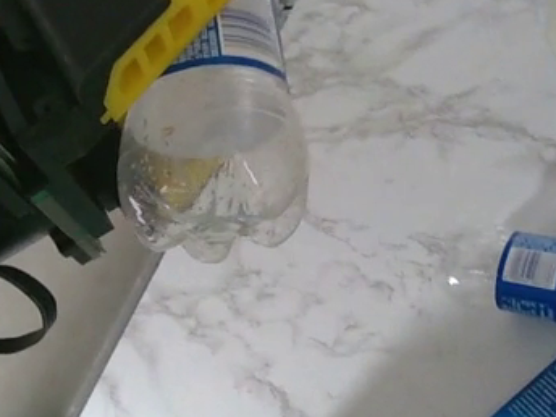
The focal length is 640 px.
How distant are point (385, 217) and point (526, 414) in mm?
236

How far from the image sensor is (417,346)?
507 mm

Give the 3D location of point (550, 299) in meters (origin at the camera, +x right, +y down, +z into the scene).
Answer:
(0.175, 0.060, 0.428)

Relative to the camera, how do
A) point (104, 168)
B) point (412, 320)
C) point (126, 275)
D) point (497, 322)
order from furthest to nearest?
point (126, 275) > point (412, 320) > point (497, 322) > point (104, 168)

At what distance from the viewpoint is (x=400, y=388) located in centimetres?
49.5

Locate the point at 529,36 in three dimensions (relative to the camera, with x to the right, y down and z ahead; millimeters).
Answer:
(228, -157, 614)

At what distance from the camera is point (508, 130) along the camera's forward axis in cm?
57.1

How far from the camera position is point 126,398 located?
0.63m

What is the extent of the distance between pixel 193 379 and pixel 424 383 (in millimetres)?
226

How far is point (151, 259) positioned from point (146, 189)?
1.795ft

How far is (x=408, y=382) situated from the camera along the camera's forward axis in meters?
0.49

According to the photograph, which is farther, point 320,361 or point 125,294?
point 125,294

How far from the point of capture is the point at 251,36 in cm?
20.4

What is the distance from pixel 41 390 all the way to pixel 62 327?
0.08 metres

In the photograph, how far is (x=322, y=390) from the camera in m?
0.53

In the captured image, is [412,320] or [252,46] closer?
[252,46]

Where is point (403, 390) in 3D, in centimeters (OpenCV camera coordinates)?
(9.5, 14.0, 49.2)

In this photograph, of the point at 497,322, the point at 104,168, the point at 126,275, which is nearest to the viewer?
the point at 104,168

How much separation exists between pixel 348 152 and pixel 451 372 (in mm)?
255

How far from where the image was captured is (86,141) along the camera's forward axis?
18.2 centimetres

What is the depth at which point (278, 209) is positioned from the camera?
202 mm

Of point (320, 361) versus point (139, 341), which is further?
point (139, 341)

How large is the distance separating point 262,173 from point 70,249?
82mm
